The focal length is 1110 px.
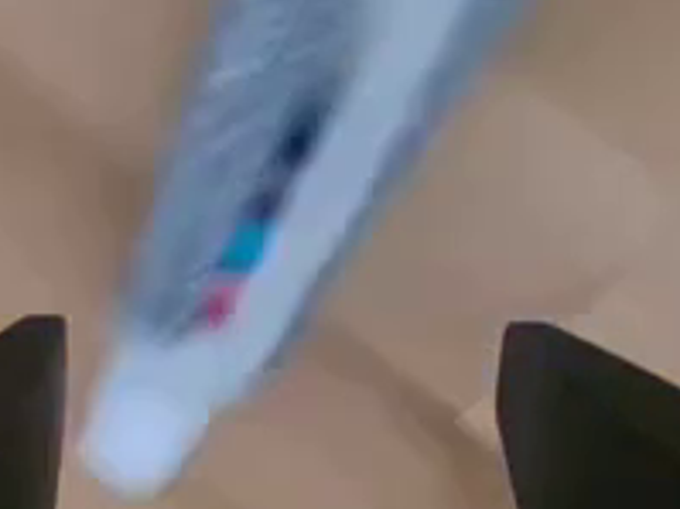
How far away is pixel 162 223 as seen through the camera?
0.148 meters

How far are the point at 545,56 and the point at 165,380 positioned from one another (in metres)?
0.068

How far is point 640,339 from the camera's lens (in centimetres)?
16.1

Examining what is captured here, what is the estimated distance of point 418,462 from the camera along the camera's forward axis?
6.91 inches

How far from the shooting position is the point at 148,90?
0.148 metres

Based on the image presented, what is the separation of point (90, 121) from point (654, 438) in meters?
0.095

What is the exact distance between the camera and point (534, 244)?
6.10 inches

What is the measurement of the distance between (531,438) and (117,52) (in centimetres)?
7.7

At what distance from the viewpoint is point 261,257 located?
0.480ft

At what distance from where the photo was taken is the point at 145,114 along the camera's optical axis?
0.150 m

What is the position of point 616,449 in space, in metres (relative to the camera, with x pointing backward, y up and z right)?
(-0.086, -0.014, 0.020)

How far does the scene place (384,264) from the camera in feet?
0.521

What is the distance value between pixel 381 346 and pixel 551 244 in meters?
0.029

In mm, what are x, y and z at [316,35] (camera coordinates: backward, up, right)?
(-132, 26, -3)

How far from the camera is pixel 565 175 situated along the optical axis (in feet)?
0.490

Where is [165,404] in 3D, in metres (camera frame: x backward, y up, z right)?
(-0.161, -0.022, -0.026)

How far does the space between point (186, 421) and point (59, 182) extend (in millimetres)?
40

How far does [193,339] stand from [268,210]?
0.023m
